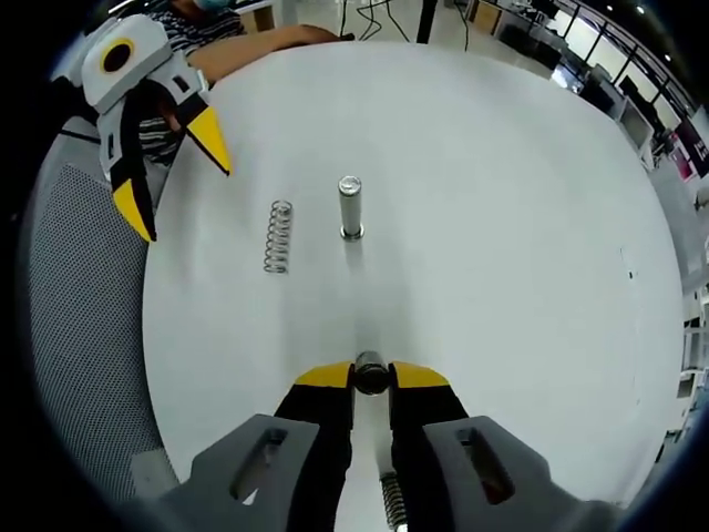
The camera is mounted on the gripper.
What's the camera depth reading for the upright pin at (368, 371)? Use a full sentence. Answer: The distance from the camera to the upright pin at (368, 371) comes out to 11.5 cm.
Given 30 cm, is the point at (235, 422) nearer the camera than that? Answer: Yes
I'm trying to tell which is farther from the camera, the point at (464, 377) or the point at (280, 246). Use a full sentence. Answer: Between the point at (464, 377) and the point at (280, 246), the greater distance from the camera belongs to the point at (280, 246).
Of the point at (377, 71) and the point at (335, 321), which one is farther from the camera? Use a full sentence. Answer: Between the point at (335, 321) and the point at (377, 71), the more distant from the lens is the point at (377, 71).
